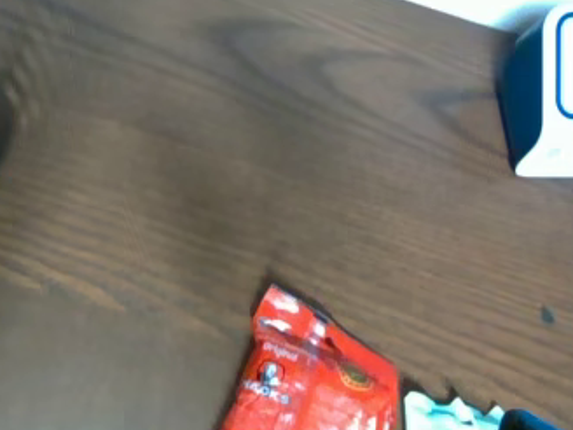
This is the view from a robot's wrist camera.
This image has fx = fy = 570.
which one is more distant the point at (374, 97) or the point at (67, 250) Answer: The point at (374, 97).
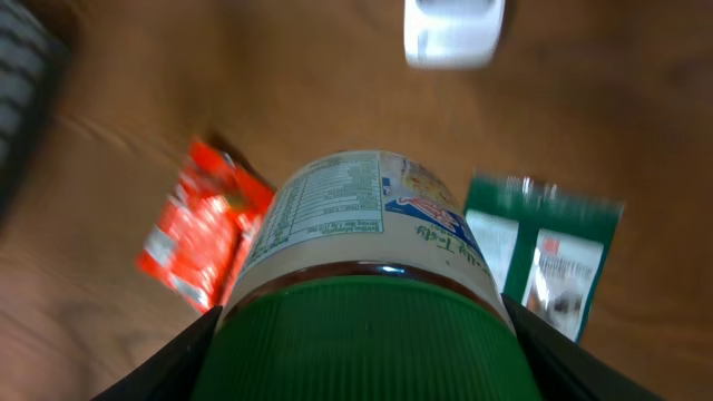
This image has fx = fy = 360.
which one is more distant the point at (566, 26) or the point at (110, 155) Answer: The point at (110, 155).
